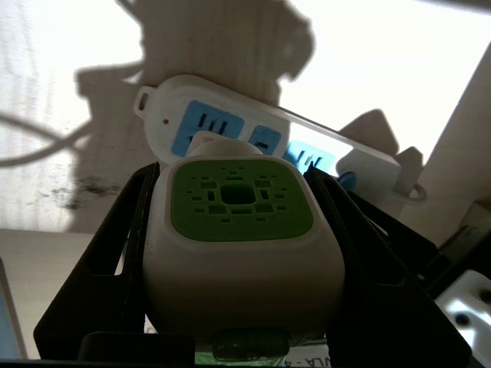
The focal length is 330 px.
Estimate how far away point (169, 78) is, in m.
0.20
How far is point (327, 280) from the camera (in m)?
0.07
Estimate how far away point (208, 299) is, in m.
0.07
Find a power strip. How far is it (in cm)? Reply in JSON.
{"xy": [188, 106], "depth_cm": 18.9}
